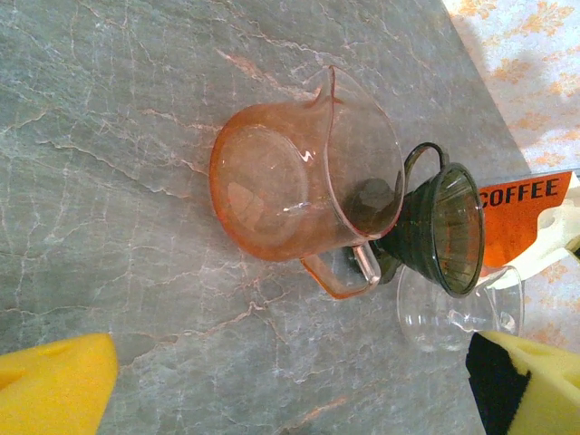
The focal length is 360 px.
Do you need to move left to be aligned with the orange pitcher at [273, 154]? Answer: yes
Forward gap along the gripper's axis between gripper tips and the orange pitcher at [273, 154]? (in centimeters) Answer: 16 cm
